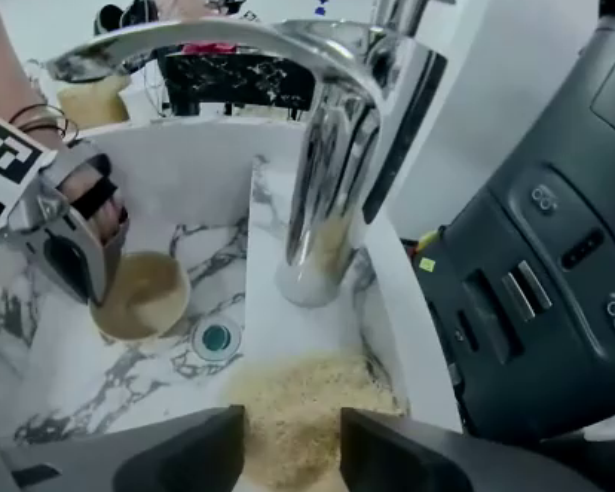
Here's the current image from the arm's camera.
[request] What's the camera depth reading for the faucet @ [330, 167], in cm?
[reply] approx. 9.9 centimeters
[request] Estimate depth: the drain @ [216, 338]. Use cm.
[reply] approx. 25.4 centimeters
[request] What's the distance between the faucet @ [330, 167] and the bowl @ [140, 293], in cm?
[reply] approx. 29.3 centimeters
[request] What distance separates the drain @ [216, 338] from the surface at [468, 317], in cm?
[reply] approx. 51.7 centimeters
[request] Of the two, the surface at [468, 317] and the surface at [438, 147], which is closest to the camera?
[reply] the surface at [468, 317]
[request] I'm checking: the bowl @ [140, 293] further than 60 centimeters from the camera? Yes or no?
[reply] no
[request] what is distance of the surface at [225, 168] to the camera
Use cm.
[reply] approx. 31.2 centimeters
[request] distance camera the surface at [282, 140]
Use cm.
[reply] approx. 28.6 centimeters
